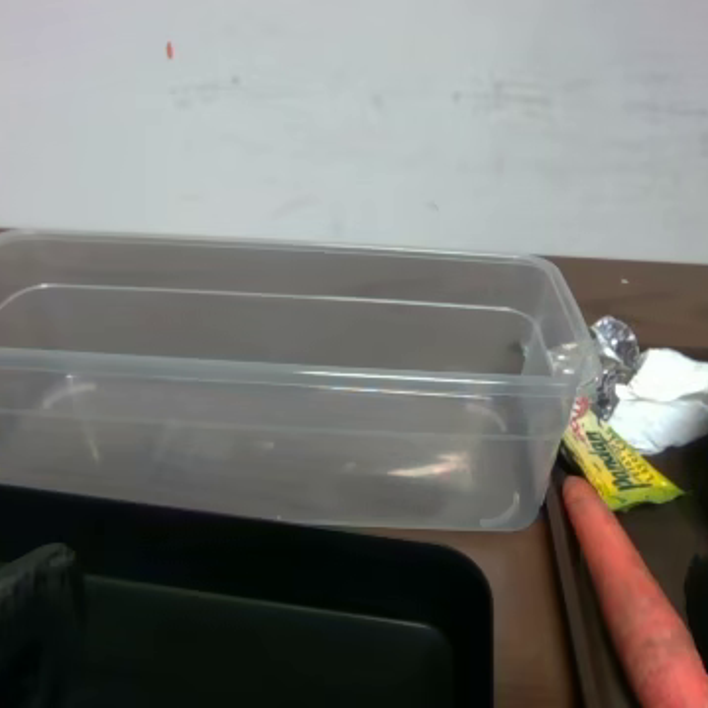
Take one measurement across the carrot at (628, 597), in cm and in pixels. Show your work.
Real size ≈ 2.5 cm
Endpoints: (602, 610), (657, 585)
Size in pixels = √((657 − 602)² + (610 − 585)²) = 60 px
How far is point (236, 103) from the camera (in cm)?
55.3
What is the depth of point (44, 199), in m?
0.605
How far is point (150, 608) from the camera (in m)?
0.271
